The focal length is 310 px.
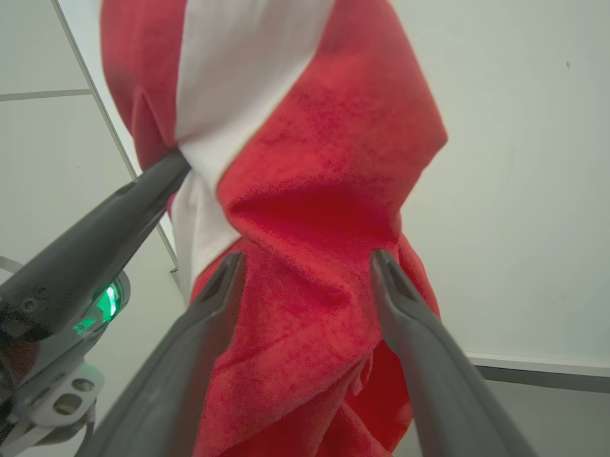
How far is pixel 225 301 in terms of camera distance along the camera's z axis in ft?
0.306

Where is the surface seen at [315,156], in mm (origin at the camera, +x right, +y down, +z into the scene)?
(4, -25, 110)

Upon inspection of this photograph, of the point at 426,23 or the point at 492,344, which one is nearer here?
the point at 426,23

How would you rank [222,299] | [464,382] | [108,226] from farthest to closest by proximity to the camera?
1. [108,226]
2. [222,299]
3. [464,382]

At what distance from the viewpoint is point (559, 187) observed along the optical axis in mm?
452

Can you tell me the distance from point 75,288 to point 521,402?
73.0cm

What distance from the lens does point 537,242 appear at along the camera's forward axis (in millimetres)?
494

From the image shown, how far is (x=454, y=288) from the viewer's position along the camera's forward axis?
0.604 metres

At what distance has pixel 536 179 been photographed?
464 mm

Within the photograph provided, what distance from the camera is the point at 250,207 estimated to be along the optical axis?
0.112m

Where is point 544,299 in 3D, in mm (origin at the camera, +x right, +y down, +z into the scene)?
(431, 127, 521)

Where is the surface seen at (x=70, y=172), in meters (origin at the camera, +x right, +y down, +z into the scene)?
(-0.504, -0.121, 0.690)

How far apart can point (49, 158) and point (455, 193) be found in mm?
808

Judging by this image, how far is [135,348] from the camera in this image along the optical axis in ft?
2.616

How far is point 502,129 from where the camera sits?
464mm

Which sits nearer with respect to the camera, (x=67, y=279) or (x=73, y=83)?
(x=67, y=279)

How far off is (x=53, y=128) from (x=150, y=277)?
0.404 m

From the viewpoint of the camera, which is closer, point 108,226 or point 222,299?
point 222,299

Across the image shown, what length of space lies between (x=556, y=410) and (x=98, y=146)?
1.087m

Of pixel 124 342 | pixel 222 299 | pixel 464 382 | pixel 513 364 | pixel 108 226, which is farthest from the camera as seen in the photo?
pixel 124 342

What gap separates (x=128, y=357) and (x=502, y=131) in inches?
36.92

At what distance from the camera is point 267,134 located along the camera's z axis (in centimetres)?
11.2

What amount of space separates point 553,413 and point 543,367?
0.089 metres
